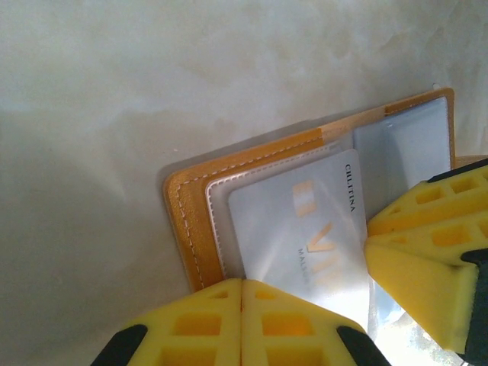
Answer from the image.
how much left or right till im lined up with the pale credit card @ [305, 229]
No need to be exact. Roughly 2 centimetres to the right.
